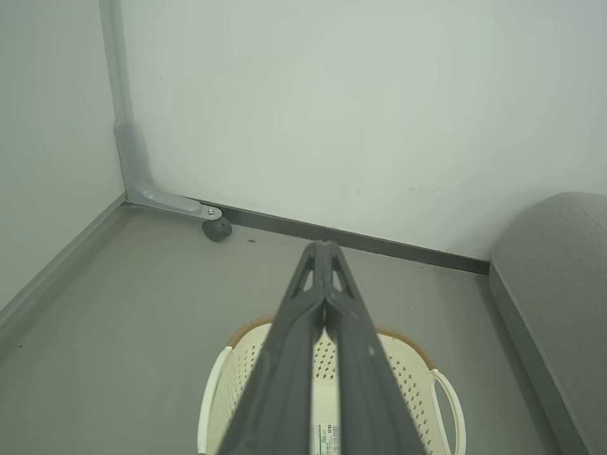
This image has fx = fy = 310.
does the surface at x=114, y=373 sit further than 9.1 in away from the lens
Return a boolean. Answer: True
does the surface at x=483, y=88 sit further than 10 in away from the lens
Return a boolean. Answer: True
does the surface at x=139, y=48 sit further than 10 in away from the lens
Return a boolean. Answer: True
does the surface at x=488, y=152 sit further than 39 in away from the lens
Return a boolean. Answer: False
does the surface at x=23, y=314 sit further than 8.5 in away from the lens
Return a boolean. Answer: True
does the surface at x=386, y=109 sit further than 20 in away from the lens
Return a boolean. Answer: True
